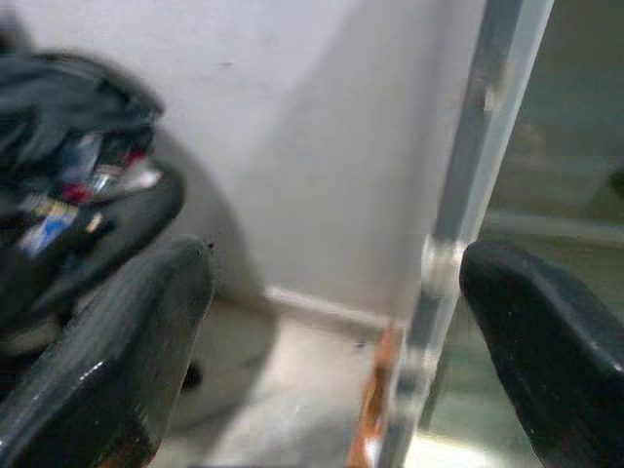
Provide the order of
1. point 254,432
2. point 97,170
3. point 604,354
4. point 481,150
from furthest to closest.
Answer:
1. point 254,432
2. point 97,170
3. point 481,150
4. point 604,354

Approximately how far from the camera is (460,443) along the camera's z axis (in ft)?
1.88

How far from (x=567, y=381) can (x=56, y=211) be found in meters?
0.66

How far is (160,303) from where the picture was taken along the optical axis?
6.9cm

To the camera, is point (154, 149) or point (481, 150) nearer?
point (481, 150)

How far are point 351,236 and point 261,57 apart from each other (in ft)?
1.31

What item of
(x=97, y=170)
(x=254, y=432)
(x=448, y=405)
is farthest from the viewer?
(x=254, y=432)

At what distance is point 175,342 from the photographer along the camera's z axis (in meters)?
0.08

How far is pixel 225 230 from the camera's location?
939 mm

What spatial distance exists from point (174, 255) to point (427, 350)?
0.31m

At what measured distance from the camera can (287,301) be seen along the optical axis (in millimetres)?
1017

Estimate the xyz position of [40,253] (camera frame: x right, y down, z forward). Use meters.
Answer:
(-0.370, 0.025, 0.529)

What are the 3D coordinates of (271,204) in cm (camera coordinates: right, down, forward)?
(-9.5, -6.6, 86.8)

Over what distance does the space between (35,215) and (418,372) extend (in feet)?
1.78

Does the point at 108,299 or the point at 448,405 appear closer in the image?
the point at 108,299

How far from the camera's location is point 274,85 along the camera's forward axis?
0.70 m

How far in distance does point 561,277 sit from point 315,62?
654 millimetres

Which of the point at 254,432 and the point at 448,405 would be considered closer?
the point at 448,405

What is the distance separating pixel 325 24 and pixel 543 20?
1.598 ft

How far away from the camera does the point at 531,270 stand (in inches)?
2.90

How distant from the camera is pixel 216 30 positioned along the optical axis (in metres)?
0.67

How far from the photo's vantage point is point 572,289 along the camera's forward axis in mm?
68

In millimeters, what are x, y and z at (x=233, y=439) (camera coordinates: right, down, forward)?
(-170, 430, 823)
